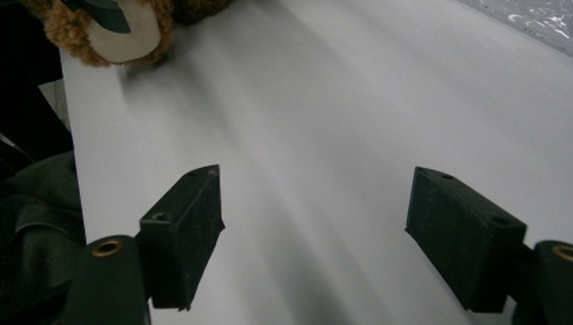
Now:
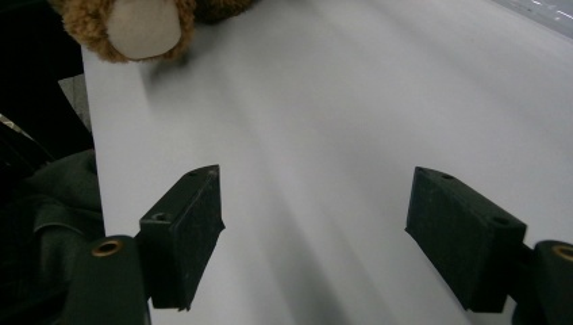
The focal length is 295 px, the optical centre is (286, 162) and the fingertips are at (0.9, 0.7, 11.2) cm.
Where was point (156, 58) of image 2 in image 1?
[137, 61]
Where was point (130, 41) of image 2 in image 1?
[111, 46]
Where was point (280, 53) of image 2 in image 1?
[254, 51]
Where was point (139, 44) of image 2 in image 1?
[121, 48]
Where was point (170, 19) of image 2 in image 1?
[149, 23]
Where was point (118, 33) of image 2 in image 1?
[99, 39]
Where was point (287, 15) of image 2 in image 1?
[260, 15]
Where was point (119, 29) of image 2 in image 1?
[99, 35]
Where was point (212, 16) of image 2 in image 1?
[190, 17]
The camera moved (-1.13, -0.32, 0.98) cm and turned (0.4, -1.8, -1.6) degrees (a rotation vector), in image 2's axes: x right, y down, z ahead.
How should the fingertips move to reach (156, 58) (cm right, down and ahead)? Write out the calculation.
Match in image 1: (137, 61)
Lens distortion: small
Corrected for the turn = (137, 61) rotated by (-0.4, 1.8, 1.6) degrees = (152, 61)
Parallax in x = 152 - 156 = -4 px, too small to triangulate
Depth: about 21.8 cm
Right of the camera = (x - centre x) * depth / focal length = (156 - 286) * 21.8 / 295 = -9.6 cm
Down from the camera = (y - centre y) * depth / focal length = (58 - 162) * 21.8 / 295 = -7.7 cm
From the fingertips = (right, down, depth) - fingertips = (-9.6, -7.7, 21.8) - (0.9, 0.7, 11.2) = (-10.5, -8.4, 10.6) cm
Between the fingers? no
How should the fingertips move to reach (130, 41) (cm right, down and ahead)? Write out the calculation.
Match in image 1: (111, 46)
Lens distortion: small
Corrected for the turn = (111, 46) rotated by (-0.4, 1.8, 1.6) degrees = (127, 46)
Parallax in y = 46 - 41 = 5 px, too small to triangulate
Depth: about 19.4 cm
Right of the camera = (x - centre x) * depth / focal length = (130 - 286) * 19.4 / 295 = -10.3 cm
Down from the camera = (y - centre y) * depth / focal length = (41 - 162) * 19.4 / 295 = -8.0 cm
From the fingertips = (right, down, depth) - fingertips = (-10.3, -8.0, 19.4) - (0.9, 0.7, 11.2) = (-11.2, -8.7, 8.2) cm
Between the fingers? no
